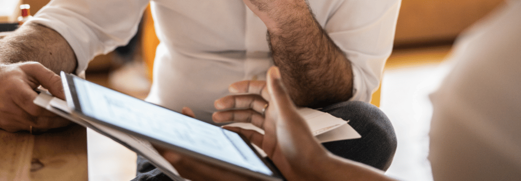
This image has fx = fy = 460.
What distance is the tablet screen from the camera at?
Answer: 45.3 cm
